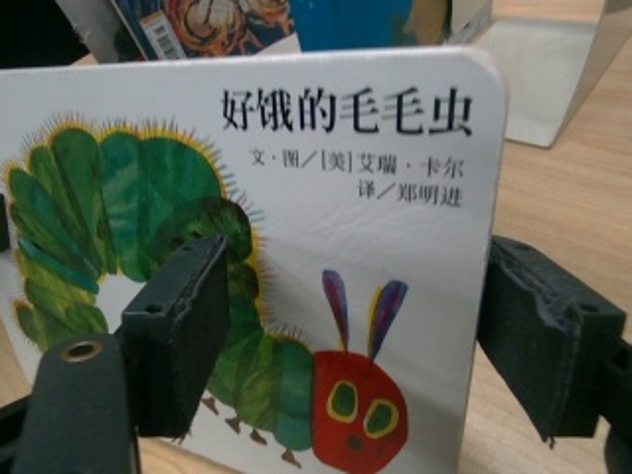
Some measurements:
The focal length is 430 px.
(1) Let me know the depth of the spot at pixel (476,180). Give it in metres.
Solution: approx. 0.068m
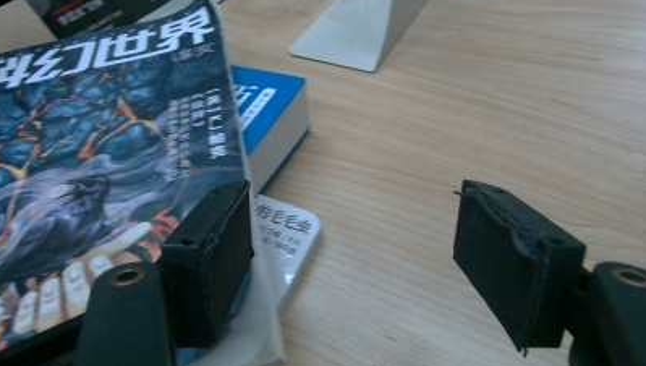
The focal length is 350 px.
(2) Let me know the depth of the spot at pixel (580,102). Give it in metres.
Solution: approx. 0.231m
